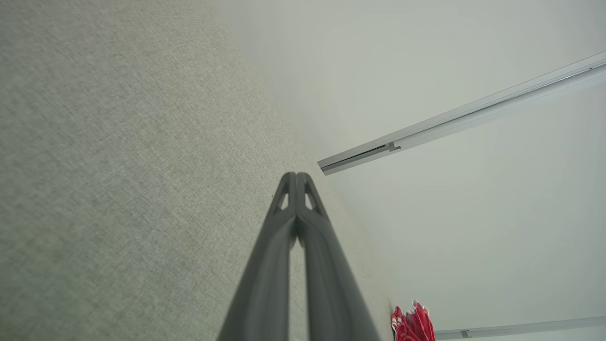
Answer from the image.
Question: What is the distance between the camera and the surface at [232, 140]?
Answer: approx. 0.238 m

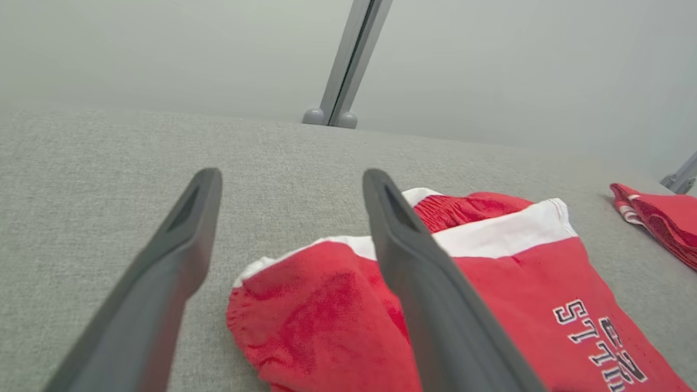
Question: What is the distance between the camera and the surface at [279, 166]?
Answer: approx. 0.316 m

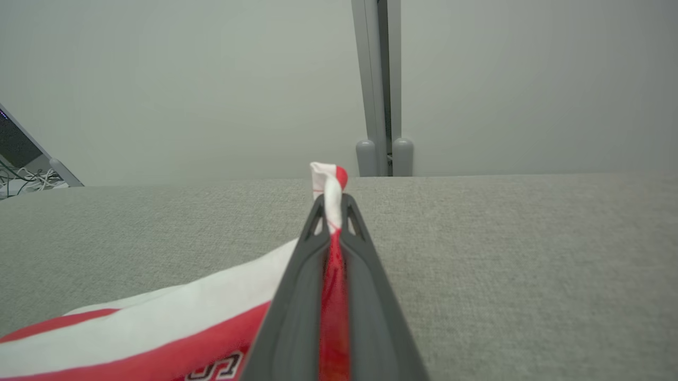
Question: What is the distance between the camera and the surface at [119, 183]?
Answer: approx. 0.792 m

